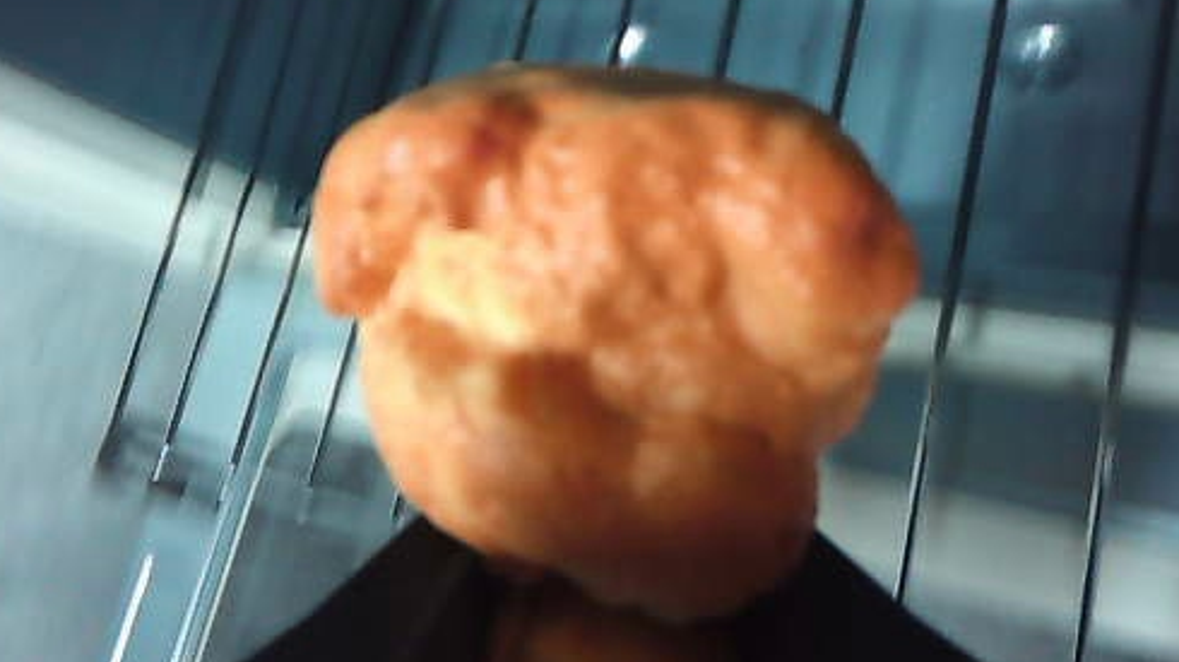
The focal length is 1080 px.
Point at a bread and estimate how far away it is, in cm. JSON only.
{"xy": [626, 285], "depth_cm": 8.0}
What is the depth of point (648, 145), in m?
0.09
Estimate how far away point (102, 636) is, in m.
0.34
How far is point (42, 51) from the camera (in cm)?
23.2
